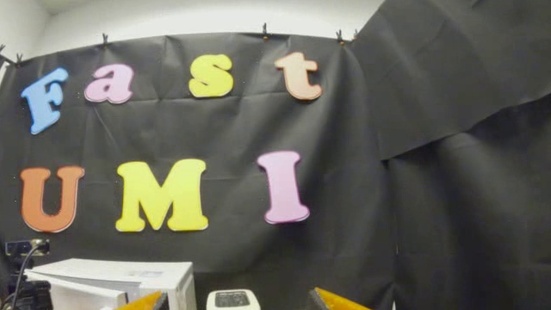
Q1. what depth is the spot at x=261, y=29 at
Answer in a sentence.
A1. Its depth is about 53.9 in.

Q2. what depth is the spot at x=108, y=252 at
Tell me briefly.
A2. Around 33.1 in.

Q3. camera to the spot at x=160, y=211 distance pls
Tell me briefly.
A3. Roughly 37.5 in.

